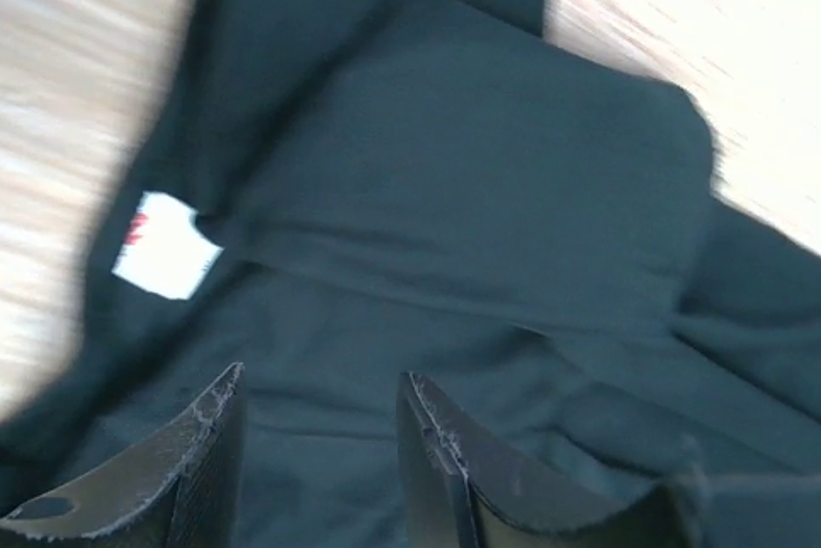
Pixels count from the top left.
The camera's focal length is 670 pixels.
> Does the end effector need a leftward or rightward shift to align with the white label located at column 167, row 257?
left
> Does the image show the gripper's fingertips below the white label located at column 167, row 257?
Yes.
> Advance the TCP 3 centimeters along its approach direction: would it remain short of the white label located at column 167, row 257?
Yes.
